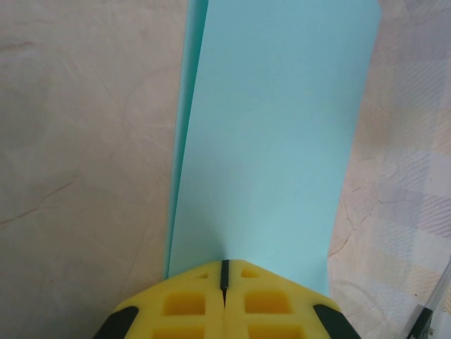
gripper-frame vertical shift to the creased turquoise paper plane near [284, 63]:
65 millimeters up
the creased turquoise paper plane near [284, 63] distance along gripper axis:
19 millimeters
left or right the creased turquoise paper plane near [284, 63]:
right
